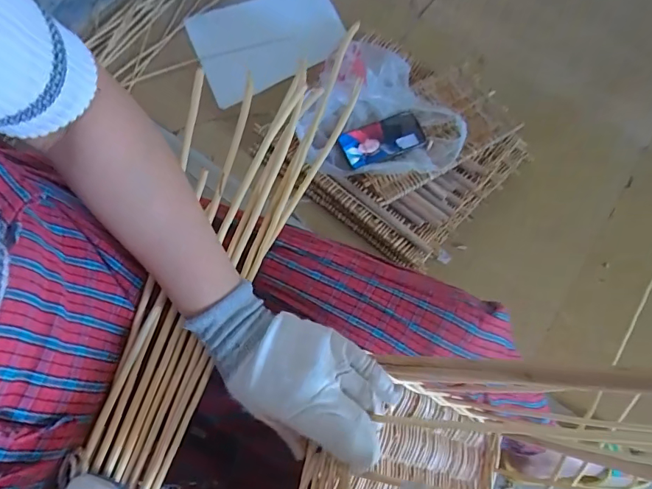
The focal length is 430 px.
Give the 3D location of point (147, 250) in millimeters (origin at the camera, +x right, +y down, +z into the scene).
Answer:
(-140, 4, 344)

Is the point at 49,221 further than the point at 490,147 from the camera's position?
No

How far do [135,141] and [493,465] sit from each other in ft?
1.901

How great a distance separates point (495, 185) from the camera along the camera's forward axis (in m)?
0.854

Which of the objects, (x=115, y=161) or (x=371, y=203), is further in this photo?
(x=371, y=203)

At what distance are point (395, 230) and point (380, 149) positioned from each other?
5.80 inches

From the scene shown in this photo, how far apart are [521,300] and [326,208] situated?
0.421 metres

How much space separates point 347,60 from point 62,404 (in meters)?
0.677

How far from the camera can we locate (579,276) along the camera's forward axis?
830mm

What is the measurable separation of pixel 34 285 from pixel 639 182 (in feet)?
3.433

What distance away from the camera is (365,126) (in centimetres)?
80.8

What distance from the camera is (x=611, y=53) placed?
102.0cm

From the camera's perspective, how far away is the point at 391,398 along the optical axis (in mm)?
359

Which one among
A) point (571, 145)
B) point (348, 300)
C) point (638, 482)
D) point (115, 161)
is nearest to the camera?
point (115, 161)

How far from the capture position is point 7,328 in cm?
28.4

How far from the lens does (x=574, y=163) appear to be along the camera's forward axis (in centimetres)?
92.8

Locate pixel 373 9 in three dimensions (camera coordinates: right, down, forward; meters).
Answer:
(0.118, -0.575, 1.058)

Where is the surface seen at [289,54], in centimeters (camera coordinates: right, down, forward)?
(-8.5, -44.1, 100.5)

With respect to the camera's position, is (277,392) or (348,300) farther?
(348,300)

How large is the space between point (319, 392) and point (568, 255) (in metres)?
0.710

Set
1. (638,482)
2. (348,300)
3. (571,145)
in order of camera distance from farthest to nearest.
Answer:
(571,145) → (638,482) → (348,300)

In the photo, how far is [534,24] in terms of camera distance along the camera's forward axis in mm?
961

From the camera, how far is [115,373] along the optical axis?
1.212 ft
